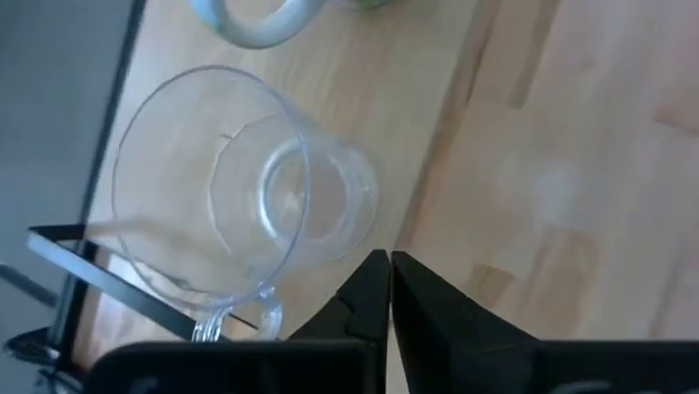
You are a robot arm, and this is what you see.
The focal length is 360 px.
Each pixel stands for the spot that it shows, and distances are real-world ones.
(1) Please give distance of the spot at pixel column 272, row 264 from the spot at pixel column 664, row 141.
Solution: around 12.7 inches
(2) Range to the spot at pixel column 605, row 304?
Solution: around 11.6 inches
(3) Tell me the distance between the spot at pixel column 605, row 304 and the spot at pixel column 664, row 184.
Solution: around 4.3 inches
(4) How much further away from here is the spot at pixel column 664, row 184 than the spot at pixel column 272, row 264?
Solution: around 2.8 inches
(5) How far are the spot at pixel column 351, row 225 and the spot at pixel column 359, row 115 from each other?
Solution: around 2.4 inches
(6) What is the distance between the camera and the spot at pixel column 164, row 100?
Solution: around 9.7 inches
(7) Give me the depth of the spot at pixel column 664, row 141.
Solution: around 11.4 inches
(8) Distance of the spot at pixel column 351, row 225 from the lens?
Solution: around 8.0 inches
